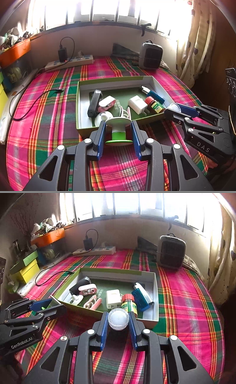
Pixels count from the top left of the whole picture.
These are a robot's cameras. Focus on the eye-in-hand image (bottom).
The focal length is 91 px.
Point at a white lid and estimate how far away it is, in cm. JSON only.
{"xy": [118, 320], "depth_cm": 10.6}
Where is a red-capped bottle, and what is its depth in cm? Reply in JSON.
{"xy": [128, 302], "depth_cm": 17.2}
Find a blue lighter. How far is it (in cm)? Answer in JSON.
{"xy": [140, 298], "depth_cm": 19.4}
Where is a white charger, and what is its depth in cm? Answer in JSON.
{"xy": [113, 298], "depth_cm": 19.7}
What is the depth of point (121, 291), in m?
0.238
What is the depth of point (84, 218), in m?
0.458
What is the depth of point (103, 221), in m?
0.411
